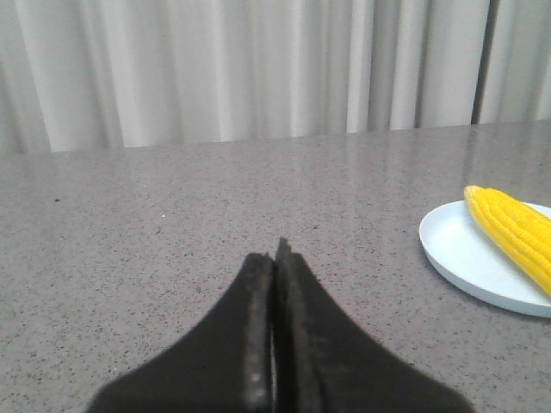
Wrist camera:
The spot at 417,381 appears at a camera distance of 2.5 in.
From the lens, the spot at 60,127 is about 29.1 in away.
The picture puts the spot at 485,307 at a depth of 13.9 in.
Of the spot at 238,144 and the spot at 80,238, nearest the camera position is the spot at 80,238.
In this image, the depth of the spot at 162,211 is roughly 21.1 in.
Relative to the camera, the spot at 482,19 sits at a depth of 29.3 in.
Measured in 3D, the distance from the spot at 60,127 to the spot at 80,238 is 13.4 in.
